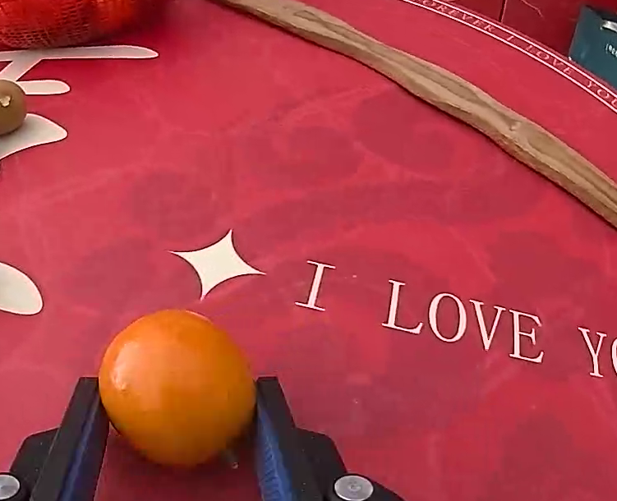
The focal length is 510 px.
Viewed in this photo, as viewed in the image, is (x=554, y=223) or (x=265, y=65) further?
(x=265, y=65)

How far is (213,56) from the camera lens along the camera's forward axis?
0.812ft

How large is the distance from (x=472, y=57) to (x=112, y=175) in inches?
8.61

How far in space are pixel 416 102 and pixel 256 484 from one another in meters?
0.186

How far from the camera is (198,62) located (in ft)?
0.793

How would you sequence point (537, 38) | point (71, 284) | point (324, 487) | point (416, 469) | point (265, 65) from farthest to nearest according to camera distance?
point (537, 38), point (265, 65), point (71, 284), point (416, 469), point (324, 487)

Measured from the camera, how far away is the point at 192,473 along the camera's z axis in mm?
114

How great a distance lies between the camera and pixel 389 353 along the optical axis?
144mm

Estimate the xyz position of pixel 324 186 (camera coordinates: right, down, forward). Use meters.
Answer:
(0.006, -0.023, 0.187)

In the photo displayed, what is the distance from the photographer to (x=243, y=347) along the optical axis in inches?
5.51

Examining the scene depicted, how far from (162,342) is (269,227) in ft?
0.253

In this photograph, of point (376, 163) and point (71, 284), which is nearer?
point (71, 284)

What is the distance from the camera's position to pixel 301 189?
18.5cm

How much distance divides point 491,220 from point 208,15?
0.684ft

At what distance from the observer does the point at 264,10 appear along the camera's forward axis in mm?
275

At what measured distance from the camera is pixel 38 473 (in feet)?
0.237

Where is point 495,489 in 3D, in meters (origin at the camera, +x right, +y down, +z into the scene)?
(0.054, 0.062, 0.120)

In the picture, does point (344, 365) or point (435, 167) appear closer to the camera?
point (344, 365)

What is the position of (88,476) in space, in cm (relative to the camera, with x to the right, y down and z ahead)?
(-4.0, 4.3, 8.2)

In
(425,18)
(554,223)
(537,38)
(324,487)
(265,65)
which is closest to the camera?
(324,487)

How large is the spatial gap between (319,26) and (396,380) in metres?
0.203

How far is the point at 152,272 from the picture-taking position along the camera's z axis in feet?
0.502
